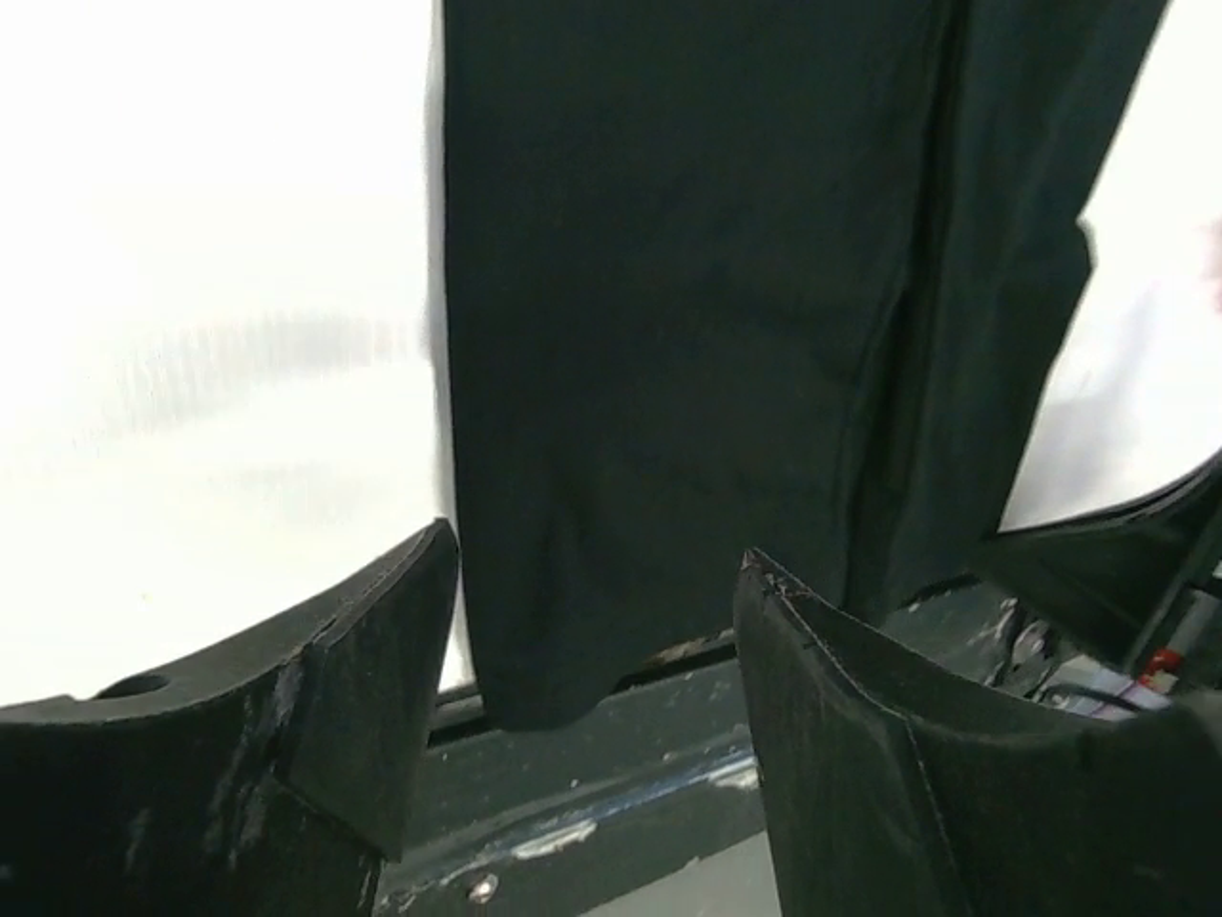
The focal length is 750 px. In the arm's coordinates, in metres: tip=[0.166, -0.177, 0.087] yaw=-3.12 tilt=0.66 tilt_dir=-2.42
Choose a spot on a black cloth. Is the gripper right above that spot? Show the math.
Black cloth: pixel (766, 249)
Going straight down, the gripper lands at: (463, 438)
Offset right in the picture: about 0.099 m
Offset up in the picture: about 0.041 m
Picture right, in the arm's axes = (cos(yaw), sin(yaw)) = (cos(-3.12), sin(-3.12)) = (-1.000, -0.022)
Picture up, in the arm's axes = (-sin(yaw), cos(yaw)) = (0.022, -1.000)
Move = offset right * picture right + offset up * picture up = 0.099 * (-1.000, -0.022) + 0.041 * (0.022, -1.000) = (-0.098, -0.043) m
Target = tip + move = (0.166, -0.177) + (-0.098, -0.043) = (0.068, -0.220) m
Length of the move = sqrt((-0.098)^2 + (-0.043)^2) = 0.107 m
Lined up (within 0.02 m)? 0.107 >= 0.02, so no
